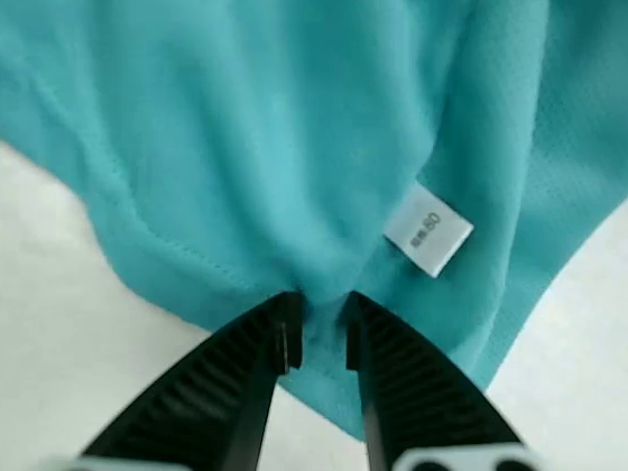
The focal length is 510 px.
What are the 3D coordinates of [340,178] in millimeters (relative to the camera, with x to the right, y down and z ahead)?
(7, -14, 127)

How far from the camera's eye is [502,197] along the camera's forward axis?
12.3 cm

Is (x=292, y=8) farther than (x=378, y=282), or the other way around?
(x=378, y=282)

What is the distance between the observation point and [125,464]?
0.249 ft

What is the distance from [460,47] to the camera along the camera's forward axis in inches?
4.58

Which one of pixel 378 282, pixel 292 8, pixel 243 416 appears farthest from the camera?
pixel 378 282

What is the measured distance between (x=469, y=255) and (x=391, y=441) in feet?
0.196

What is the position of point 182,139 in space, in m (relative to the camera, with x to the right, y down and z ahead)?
(-0.032, -0.023, 0.125)

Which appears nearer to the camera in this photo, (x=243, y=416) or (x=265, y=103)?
(x=243, y=416)

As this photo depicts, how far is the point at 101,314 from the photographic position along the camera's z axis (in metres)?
0.144

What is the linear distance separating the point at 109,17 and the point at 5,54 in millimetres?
26

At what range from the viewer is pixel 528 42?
0.365 ft

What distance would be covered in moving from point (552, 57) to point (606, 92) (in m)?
0.015

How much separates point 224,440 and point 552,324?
9.9cm

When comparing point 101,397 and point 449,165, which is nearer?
point 449,165

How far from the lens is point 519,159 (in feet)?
0.394

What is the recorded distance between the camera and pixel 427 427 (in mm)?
86

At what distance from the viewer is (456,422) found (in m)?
0.087

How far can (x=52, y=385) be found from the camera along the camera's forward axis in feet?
0.508

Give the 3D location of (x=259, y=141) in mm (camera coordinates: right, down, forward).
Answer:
(-13, -23, 123)

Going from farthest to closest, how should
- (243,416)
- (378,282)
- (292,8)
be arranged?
(378,282) > (292,8) > (243,416)

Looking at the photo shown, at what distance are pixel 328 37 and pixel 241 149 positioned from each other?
3.3 cm

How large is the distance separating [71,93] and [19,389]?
0.304 ft
